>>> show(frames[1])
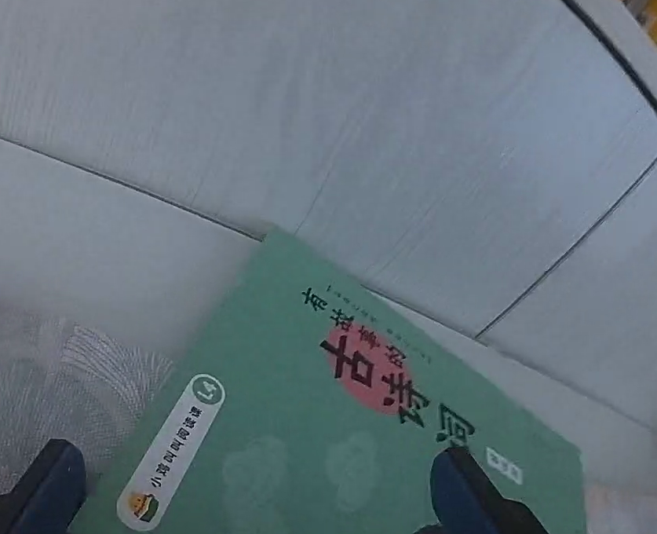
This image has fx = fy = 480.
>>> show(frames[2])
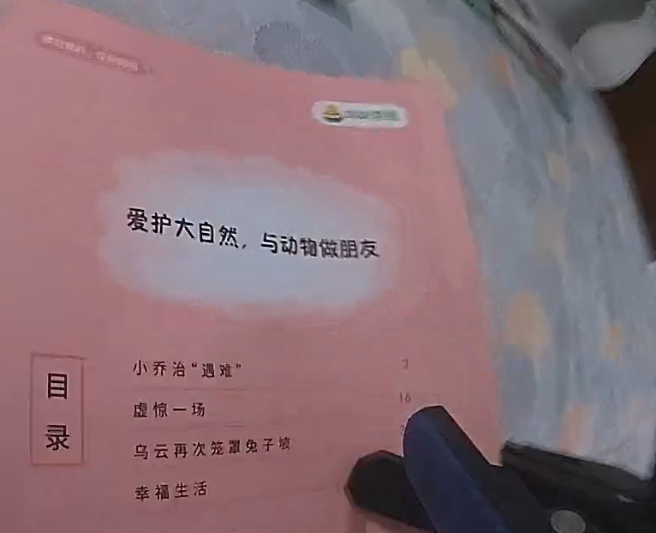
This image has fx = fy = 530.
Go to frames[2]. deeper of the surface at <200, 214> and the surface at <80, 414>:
The surface at <200, 214>
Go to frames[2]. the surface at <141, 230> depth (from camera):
128 millimetres
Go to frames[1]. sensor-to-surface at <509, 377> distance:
278 millimetres
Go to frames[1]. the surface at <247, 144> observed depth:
188 millimetres
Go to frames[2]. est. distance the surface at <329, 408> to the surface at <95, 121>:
103 millimetres
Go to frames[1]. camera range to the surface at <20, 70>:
152 millimetres
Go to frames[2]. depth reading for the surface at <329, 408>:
149 millimetres
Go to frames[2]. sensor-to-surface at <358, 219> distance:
175 millimetres
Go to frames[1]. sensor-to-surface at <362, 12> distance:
155 millimetres
